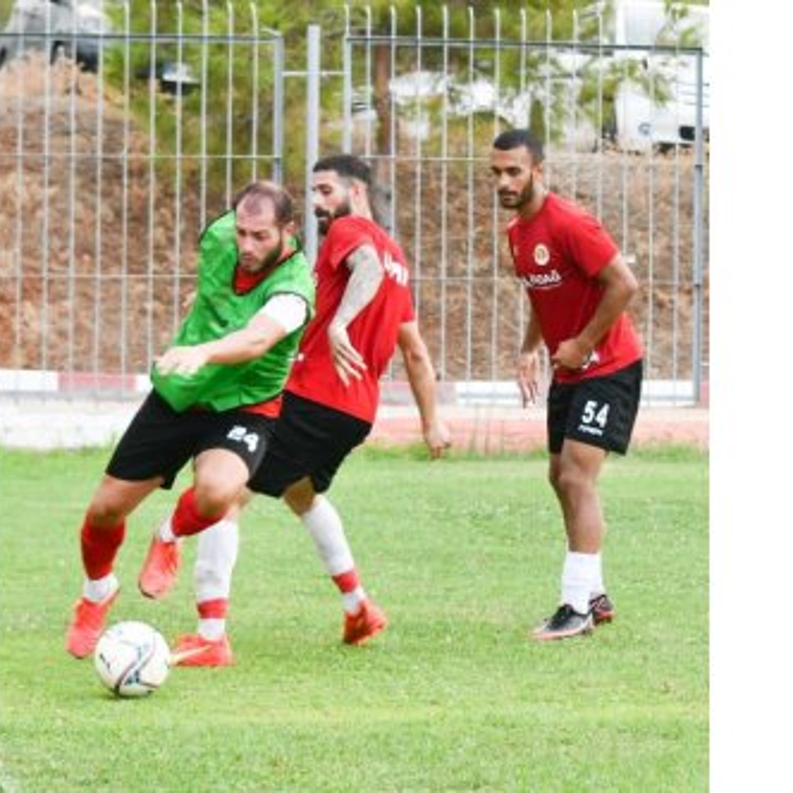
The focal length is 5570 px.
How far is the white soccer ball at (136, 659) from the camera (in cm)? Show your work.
Edge pixels: (92, 658), (171, 658)
Physical size: about 18.9 cm
Apparent size = 171 - 92 = 79 px
Distance from the camera = focal length * physical size / apparent size = 5570 * 18.9 / 79 = 1332.6 cm
